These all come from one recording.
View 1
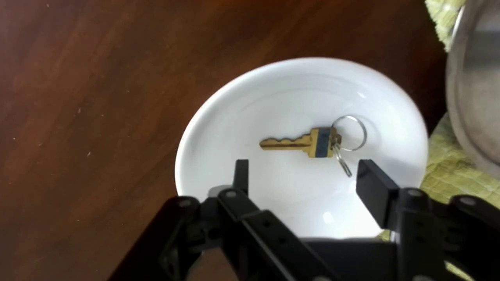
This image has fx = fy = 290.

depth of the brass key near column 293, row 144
17.1 cm
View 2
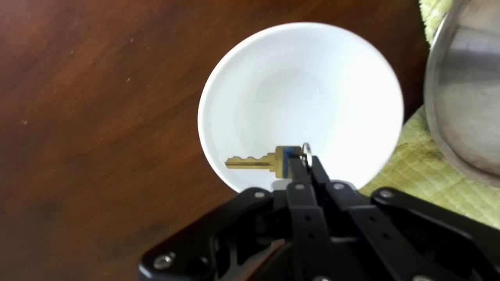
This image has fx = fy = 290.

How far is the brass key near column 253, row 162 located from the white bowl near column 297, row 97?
7.0 cm
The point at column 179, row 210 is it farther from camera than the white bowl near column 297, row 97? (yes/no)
yes
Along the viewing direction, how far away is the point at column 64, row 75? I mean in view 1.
15.4 cm
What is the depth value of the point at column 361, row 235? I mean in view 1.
17.8 cm
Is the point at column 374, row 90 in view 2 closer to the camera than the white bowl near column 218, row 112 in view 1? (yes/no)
no
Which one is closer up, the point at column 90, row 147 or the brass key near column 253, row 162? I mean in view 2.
the brass key near column 253, row 162
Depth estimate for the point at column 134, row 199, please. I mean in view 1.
19.7 cm
